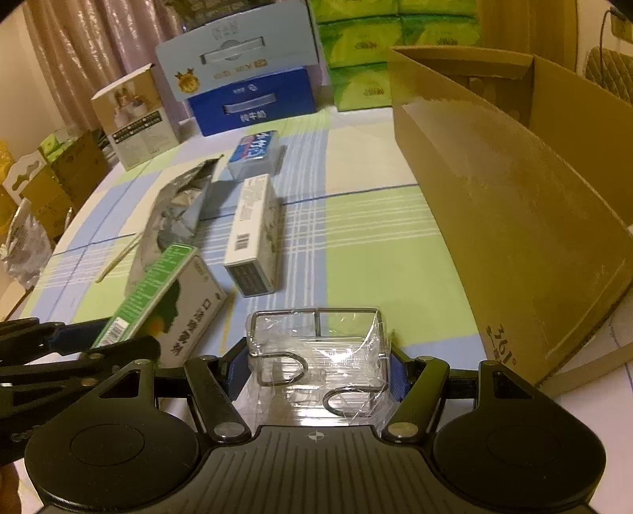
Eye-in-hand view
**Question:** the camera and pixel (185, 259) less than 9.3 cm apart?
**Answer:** No

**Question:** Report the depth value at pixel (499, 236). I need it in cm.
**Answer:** Somewhere near 12.1 cm.

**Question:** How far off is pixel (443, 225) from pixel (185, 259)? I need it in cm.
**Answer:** It's about 19.4 cm.

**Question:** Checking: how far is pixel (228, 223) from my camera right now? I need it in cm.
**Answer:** Roughly 29.8 cm from the viewpoint.

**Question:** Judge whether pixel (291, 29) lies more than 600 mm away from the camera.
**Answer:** No

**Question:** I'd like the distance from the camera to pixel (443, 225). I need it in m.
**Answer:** It's about 0.218 m away.

